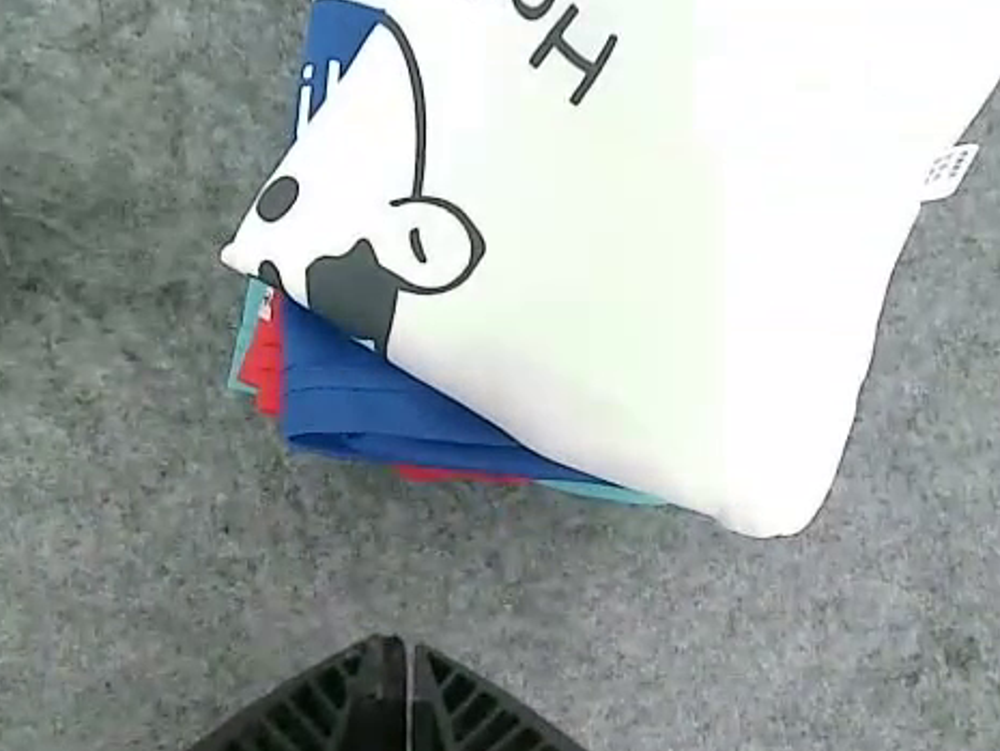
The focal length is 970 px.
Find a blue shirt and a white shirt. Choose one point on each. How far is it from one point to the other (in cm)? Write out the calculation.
Blue shirt: pixel (390, 401), depth ≈ 22.0 cm
White shirt: pixel (667, 229), depth ≈ 22.3 cm
Offset in the image plane ≈ 7.5 cm
Depth offset = 22.3 - 22.0 = 0.3 cm
Total distance = sqrt(offset in the image plane^2 + depth offset^2) = sqrt(7.5^2 + 0.3^2) = 7.5 cm
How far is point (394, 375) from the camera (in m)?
0.220
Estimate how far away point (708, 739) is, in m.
0.304
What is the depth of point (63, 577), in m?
0.264
